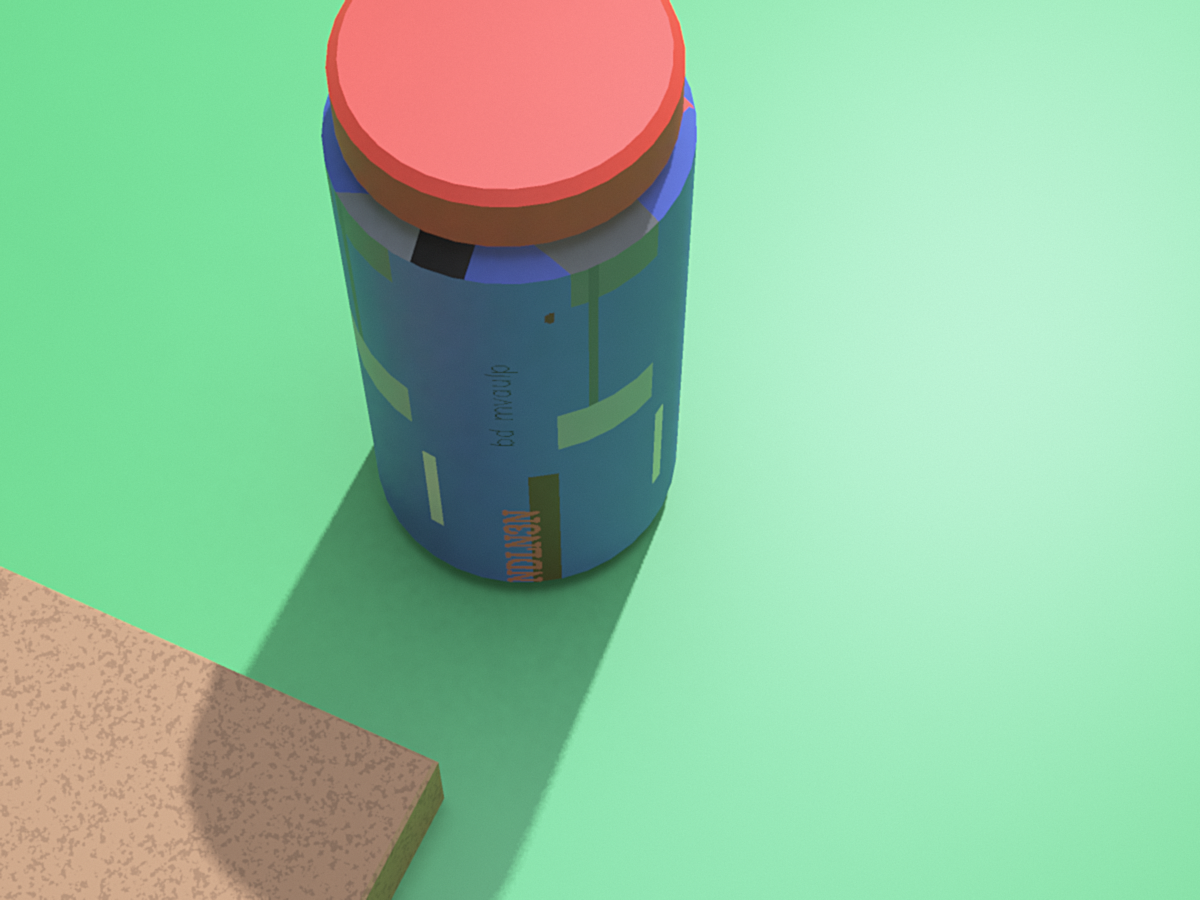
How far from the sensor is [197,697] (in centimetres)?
44.3

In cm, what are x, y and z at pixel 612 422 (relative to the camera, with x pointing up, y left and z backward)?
(0.5, -0.2, -42.4)

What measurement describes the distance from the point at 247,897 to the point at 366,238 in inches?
4.99

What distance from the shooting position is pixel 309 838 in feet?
1.41

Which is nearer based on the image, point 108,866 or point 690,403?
point 108,866

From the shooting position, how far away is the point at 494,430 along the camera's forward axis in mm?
416

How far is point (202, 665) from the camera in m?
0.45

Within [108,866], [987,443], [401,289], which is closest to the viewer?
[401,289]

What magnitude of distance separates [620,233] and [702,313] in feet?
0.44

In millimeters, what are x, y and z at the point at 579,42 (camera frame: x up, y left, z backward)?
(65, 3, -371)

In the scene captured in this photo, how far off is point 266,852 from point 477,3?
160mm

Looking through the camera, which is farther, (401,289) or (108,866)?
(108,866)

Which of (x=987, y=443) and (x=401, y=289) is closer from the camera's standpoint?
(x=401, y=289)

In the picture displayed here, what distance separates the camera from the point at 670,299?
0.41 m

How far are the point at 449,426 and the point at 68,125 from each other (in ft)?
0.53

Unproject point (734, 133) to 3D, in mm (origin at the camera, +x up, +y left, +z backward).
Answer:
(72, -31, -532)

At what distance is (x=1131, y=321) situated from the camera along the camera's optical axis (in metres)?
0.51

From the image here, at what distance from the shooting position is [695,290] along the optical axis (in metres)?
0.51

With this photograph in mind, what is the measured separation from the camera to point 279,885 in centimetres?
42.6

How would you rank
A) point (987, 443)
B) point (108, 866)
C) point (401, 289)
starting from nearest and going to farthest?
point (401, 289), point (108, 866), point (987, 443)

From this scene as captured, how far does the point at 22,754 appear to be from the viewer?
17.23 inches

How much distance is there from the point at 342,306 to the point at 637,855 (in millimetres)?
140

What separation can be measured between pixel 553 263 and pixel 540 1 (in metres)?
0.04
